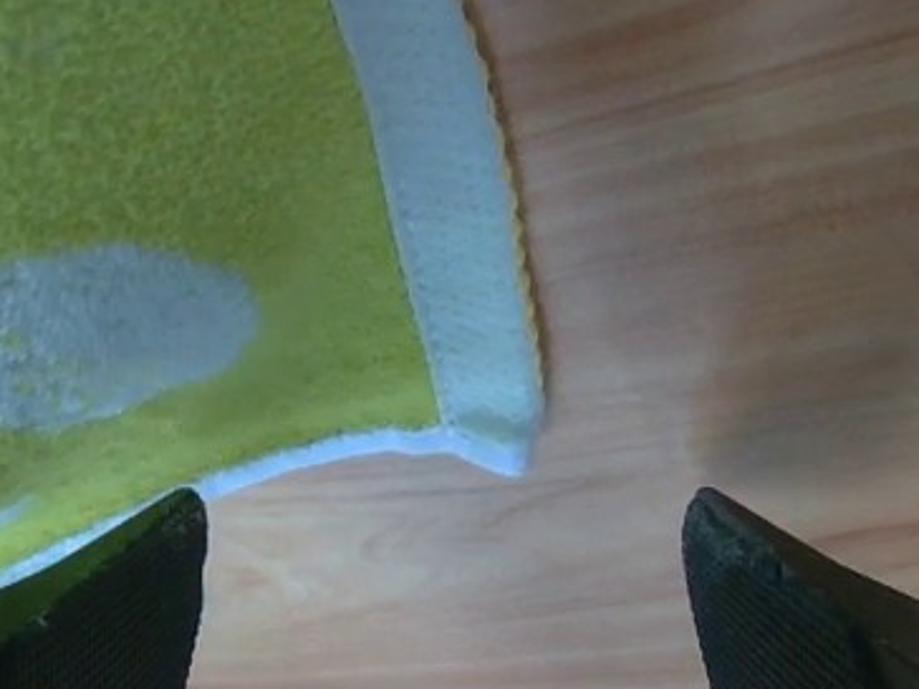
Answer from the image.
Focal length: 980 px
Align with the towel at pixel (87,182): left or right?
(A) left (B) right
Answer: A
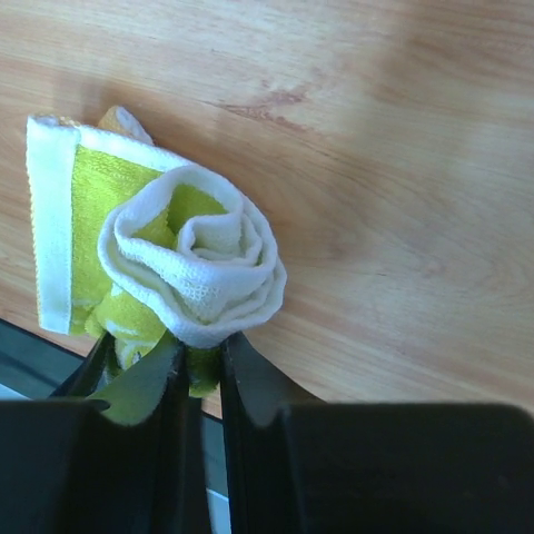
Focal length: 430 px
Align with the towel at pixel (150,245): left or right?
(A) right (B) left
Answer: B
